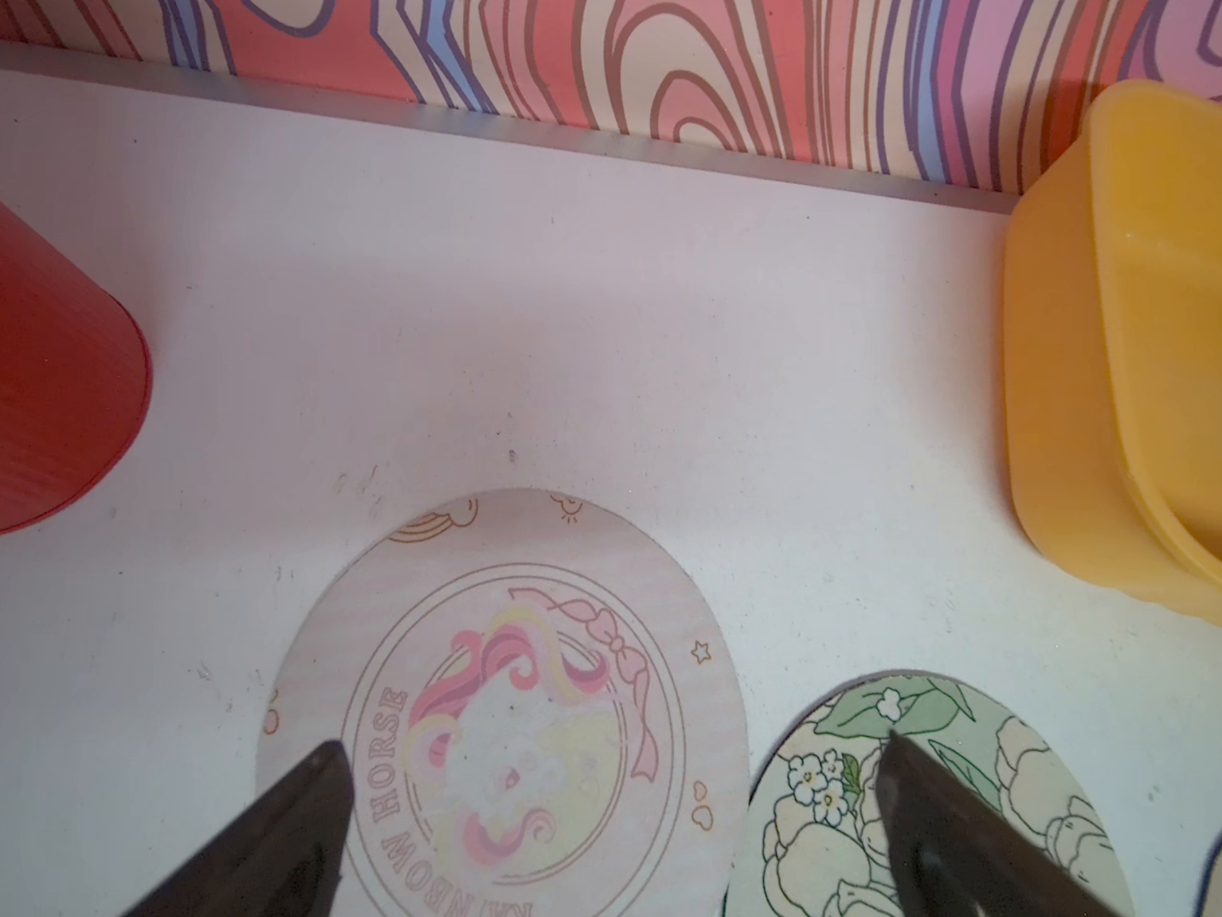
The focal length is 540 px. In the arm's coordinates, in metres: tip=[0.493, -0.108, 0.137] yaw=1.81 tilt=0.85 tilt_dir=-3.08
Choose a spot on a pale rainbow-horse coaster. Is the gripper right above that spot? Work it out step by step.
Pale rainbow-horse coaster: at (504, 727)
Where the gripper would land: (544, 728)
Error right in the picture ≈ -0.016 m
Error up in the picture ≈ 0.000 m
Picture right, in the arm's axes = (cos(yaw), sin(yaw)) = (cos(1.81), sin(1.81)) = (-0.237, 0.972)
Picture up, in the arm's axes = (-sin(yaw), cos(yaw)) = (-0.972, -0.237)
Move = error right × picture right + error up × picture up = -0.016 × (-0.237, 0.972) + 0.000 × (-0.972, -0.237) = (0.004, -0.016) m
Goal = tip + move = (0.493, -0.108) + (0.004, -0.016) = (0.497, -0.124) m
Distance to move = √(0.004² + (-0.016)²) = 0.016 m
Lined up (within 0.02 m)? 0.016 < 0.02, so yes
